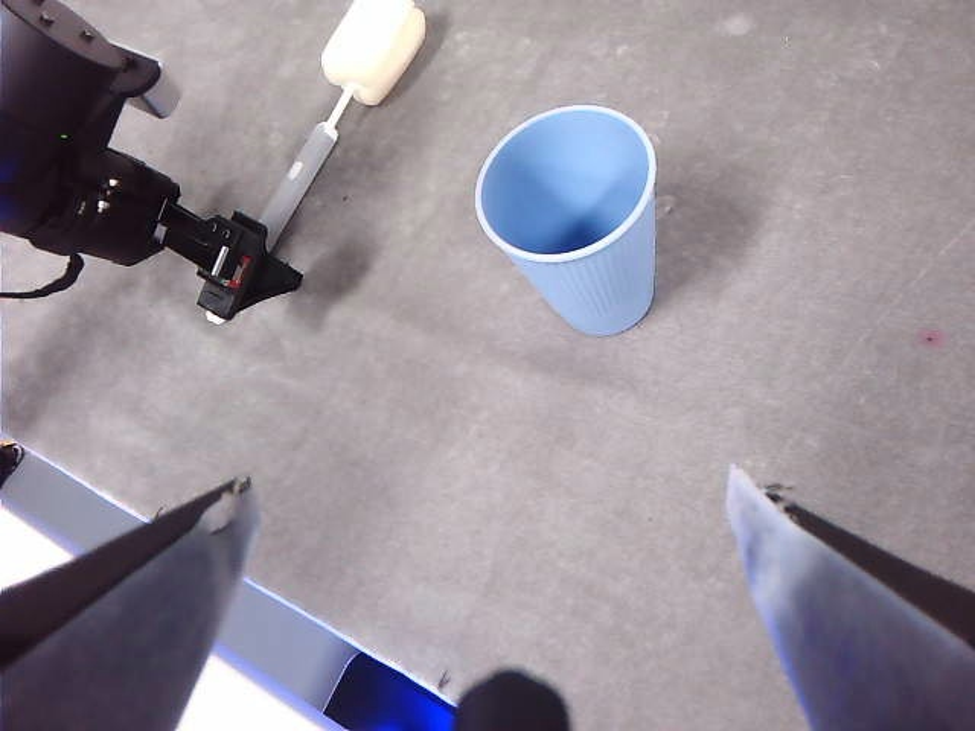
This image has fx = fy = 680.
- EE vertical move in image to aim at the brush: Up.
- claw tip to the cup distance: 26.1 centimetres.
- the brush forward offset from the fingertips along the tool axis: 40.8 centimetres.
